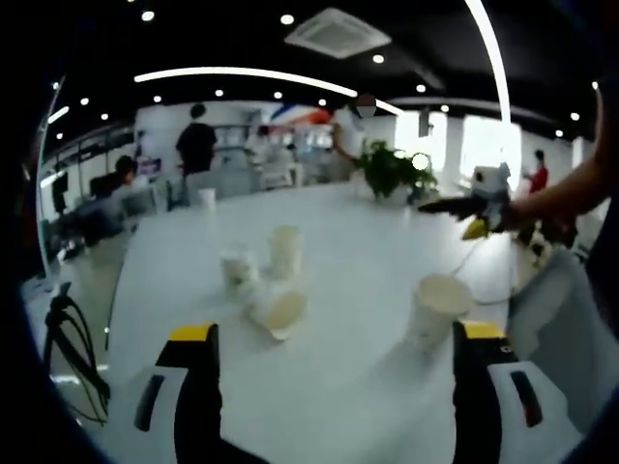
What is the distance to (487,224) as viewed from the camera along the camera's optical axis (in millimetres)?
247

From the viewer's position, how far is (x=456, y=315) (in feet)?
0.556

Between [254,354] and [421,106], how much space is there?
20.060 feet

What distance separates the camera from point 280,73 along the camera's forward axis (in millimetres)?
2713

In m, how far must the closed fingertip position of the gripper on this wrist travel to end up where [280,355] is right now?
0.155

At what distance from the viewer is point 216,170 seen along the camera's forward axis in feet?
3.053

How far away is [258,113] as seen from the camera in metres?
4.330

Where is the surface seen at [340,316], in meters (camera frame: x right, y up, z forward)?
(0.016, -0.121, 0.299)

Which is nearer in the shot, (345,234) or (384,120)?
(345,234)

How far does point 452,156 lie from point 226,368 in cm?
568.5

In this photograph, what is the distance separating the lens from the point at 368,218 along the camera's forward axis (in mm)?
741

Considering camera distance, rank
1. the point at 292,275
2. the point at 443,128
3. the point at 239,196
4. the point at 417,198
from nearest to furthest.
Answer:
the point at 292,275 → the point at 417,198 → the point at 239,196 → the point at 443,128

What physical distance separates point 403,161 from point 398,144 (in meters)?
5.372

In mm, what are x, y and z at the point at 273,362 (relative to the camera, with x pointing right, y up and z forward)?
(-70, -155, 213)

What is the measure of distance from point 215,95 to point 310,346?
17.597ft

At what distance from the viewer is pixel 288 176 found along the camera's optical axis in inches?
115.94

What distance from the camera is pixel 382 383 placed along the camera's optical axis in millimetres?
190

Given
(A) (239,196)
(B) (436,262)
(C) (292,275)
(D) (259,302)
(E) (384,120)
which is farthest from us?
(E) (384,120)

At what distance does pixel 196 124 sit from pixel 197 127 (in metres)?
0.041

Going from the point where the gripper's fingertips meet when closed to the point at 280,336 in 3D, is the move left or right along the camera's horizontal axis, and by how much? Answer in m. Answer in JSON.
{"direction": "left", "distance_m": 0.063}

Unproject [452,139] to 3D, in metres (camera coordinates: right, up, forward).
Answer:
(3.113, 2.499, 4.156)

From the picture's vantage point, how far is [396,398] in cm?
16.9

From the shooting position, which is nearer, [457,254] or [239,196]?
[457,254]

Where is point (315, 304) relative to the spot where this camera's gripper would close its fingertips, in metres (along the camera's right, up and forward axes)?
(-0.021, -0.059, 0.198)

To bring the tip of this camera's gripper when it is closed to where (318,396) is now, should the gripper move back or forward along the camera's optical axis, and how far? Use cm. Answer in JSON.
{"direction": "forward", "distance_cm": 5.1}

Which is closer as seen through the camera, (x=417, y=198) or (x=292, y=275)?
(x=292, y=275)

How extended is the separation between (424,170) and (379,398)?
86.8 centimetres
